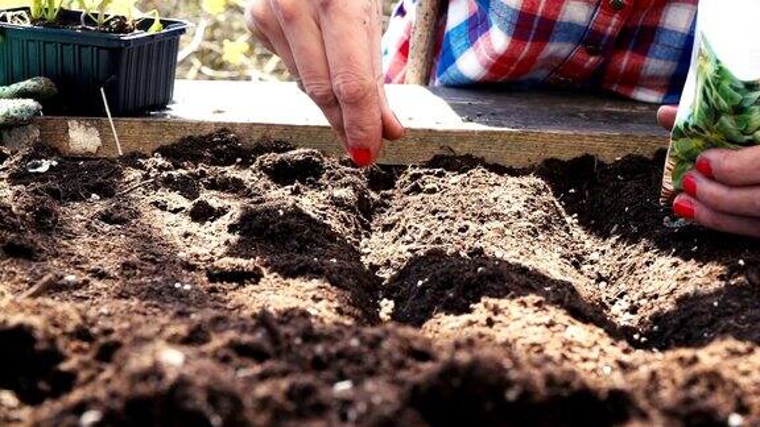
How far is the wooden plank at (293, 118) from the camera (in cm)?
100.2
